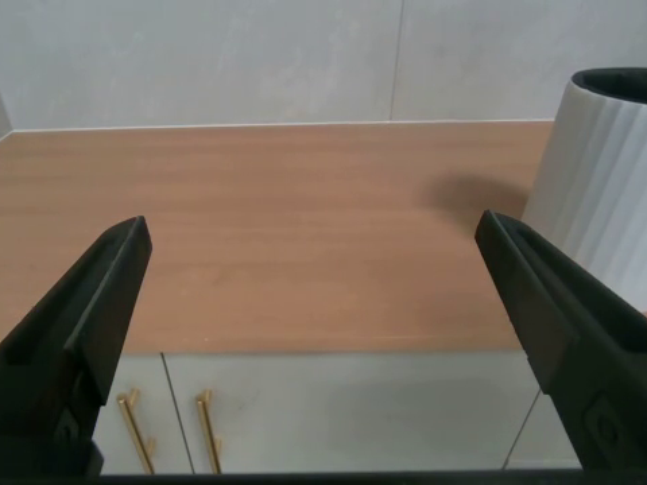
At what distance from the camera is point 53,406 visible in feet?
0.228

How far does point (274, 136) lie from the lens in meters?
0.790

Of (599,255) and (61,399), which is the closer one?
(61,399)

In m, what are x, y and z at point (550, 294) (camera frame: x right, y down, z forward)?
(0.050, 0.011, 0.100)

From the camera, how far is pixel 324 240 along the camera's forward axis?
19.56 inches

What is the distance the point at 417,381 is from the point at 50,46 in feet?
2.646

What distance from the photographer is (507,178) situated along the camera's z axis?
65.9 cm

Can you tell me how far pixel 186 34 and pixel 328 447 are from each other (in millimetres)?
691

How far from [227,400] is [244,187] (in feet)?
0.975

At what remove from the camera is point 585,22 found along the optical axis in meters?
0.801

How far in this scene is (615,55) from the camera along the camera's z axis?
83.9cm

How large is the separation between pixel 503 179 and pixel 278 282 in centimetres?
39.8

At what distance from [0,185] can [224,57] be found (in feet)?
1.391

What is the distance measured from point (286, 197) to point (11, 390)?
527mm

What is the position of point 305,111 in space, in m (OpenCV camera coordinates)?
(-0.037, -0.253, 0.842)

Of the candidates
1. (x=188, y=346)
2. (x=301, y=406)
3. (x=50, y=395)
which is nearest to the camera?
(x=50, y=395)

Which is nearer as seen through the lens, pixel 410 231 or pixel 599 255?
pixel 599 255

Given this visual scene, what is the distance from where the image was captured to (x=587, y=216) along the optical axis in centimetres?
38.7

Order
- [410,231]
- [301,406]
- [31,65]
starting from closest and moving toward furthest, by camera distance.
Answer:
[301,406] < [410,231] < [31,65]

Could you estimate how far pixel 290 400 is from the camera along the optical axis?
16.99 inches

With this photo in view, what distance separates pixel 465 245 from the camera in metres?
0.497

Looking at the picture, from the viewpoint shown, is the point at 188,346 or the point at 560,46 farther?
the point at 560,46

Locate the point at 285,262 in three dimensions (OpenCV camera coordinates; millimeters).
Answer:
(-41, 20, 459)
